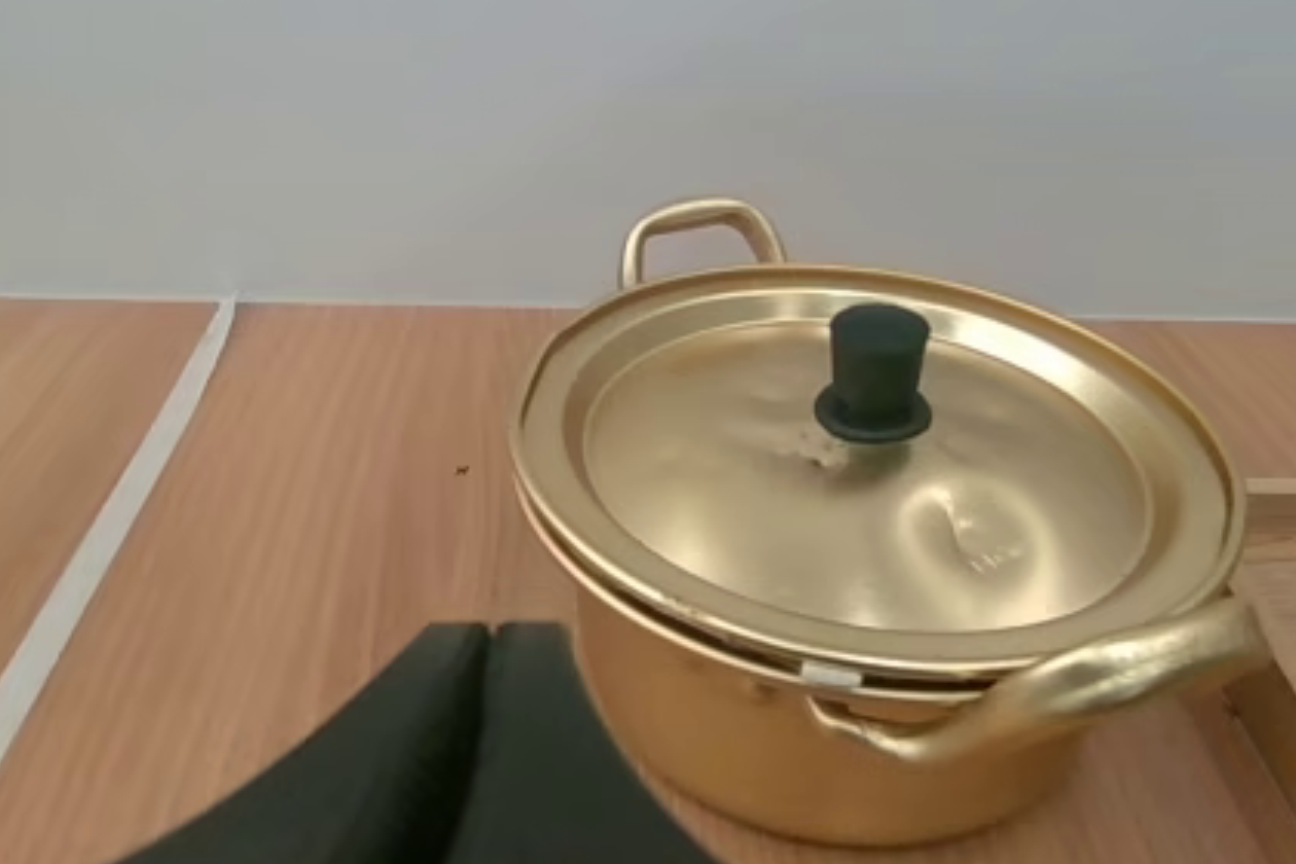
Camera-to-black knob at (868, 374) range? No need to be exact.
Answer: I'd estimate 27 cm.
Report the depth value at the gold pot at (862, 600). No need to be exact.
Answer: Estimated at 24 cm.
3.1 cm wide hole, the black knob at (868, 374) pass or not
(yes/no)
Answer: yes
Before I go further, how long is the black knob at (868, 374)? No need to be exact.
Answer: It comes to about 3 cm.
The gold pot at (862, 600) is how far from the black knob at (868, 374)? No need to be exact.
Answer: About 6 cm, straight-line.
